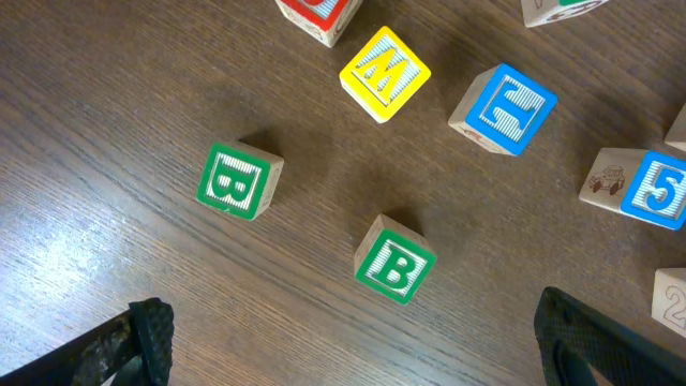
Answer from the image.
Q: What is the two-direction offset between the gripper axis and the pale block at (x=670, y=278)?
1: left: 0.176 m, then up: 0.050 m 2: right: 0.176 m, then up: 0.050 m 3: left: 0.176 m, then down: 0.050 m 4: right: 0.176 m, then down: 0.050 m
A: 4
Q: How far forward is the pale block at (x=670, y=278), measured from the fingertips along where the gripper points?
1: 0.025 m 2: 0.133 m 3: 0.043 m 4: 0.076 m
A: 4
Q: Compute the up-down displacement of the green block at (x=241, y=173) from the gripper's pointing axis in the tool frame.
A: up: 0.009 m
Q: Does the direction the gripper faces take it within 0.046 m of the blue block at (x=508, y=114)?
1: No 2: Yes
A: 1
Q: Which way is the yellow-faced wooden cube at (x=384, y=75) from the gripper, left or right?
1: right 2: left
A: 1
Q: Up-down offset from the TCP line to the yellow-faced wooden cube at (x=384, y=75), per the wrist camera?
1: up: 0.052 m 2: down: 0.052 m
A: 1
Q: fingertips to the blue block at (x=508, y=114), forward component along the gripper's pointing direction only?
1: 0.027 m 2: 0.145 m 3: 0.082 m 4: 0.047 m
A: 3
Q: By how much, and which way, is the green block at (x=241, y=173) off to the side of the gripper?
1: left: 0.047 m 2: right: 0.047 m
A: 1
